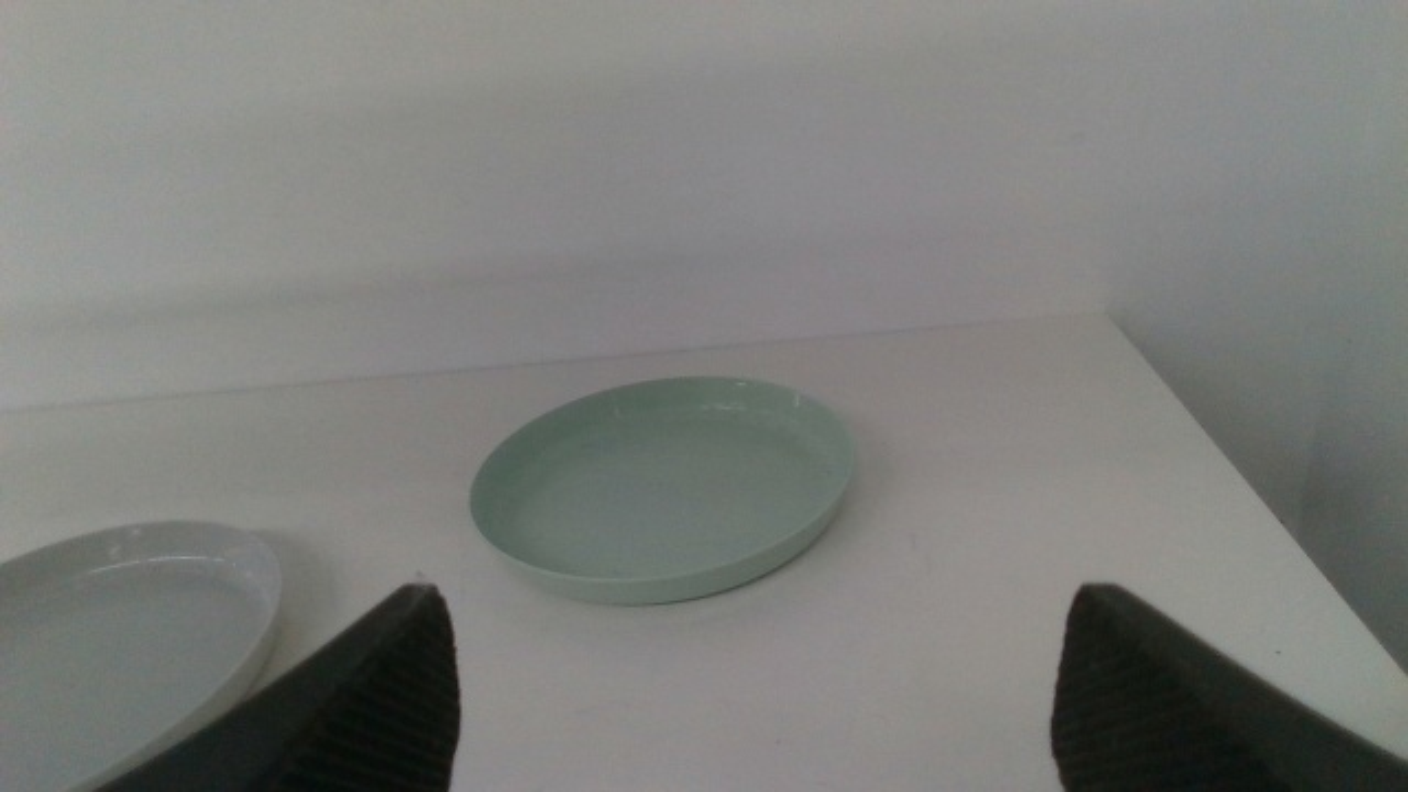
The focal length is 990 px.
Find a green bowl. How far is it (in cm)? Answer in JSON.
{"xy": [665, 485], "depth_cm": 48.9}
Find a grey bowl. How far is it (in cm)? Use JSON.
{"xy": [122, 628], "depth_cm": 43.5}
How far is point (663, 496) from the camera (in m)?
0.48
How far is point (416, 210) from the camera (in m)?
0.61
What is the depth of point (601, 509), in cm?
47.5
